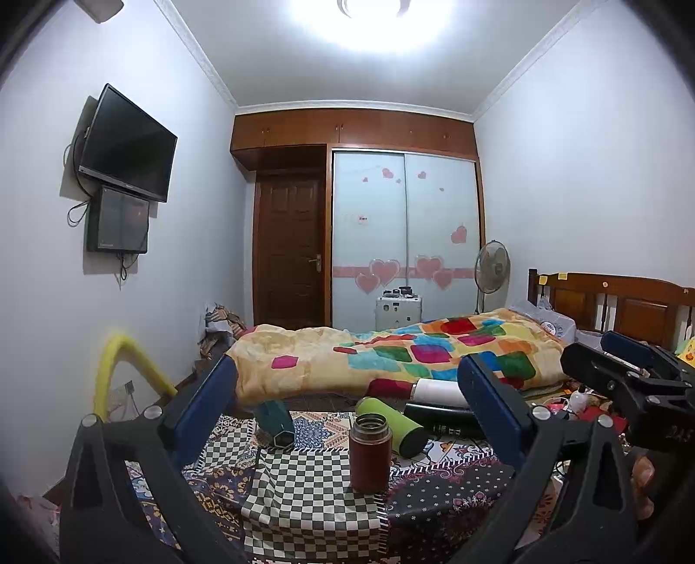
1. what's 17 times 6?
102
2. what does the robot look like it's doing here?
It looks set up to pick up or sort the bottles and other items on the patterned cloth.
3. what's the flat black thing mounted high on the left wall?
a TV
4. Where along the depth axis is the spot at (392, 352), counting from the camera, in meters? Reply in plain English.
Depth: 1.01 m.
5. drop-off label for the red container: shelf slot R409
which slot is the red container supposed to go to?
It goes to shelf slot R409.
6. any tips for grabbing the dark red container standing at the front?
Grip it around the middle of the body and keep it upright, since the top looks open.
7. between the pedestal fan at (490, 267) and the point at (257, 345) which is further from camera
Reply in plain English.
Looks like the pedestal fan at (490, 267).
